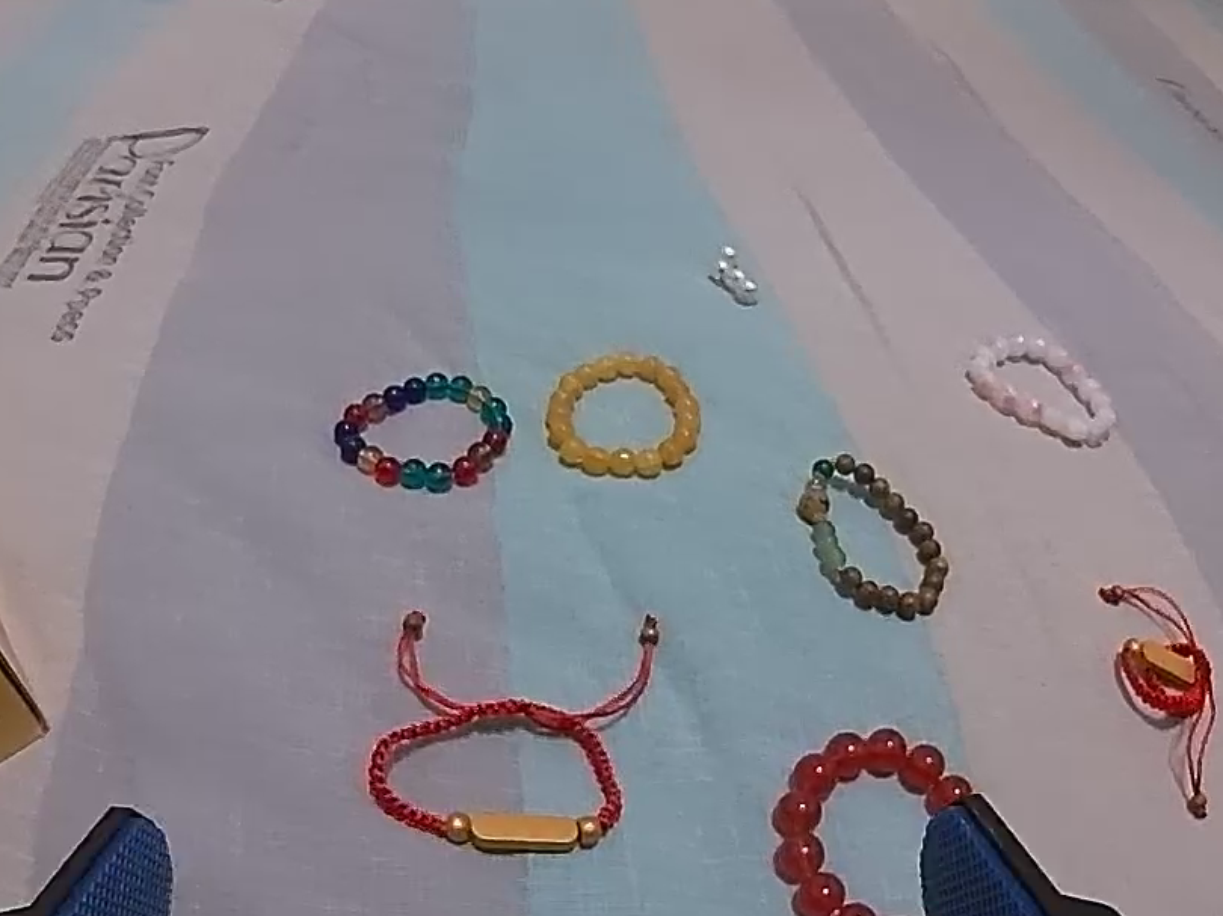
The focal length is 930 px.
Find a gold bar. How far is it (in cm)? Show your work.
Location: (489, 829)
Endpoints: (471, 833), (579, 833)
Size in pixels = 579 - 471 = 108 px
Real size ~ 3.0 cm
Distance from the camera = focal length * real size / size in pixels = 930 * 3.0 / 108 = 25.8 cm
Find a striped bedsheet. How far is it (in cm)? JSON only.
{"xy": [237, 162], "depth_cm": 51.5}
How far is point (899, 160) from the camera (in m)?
0.562
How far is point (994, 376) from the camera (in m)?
0.387
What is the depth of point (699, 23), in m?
0.712
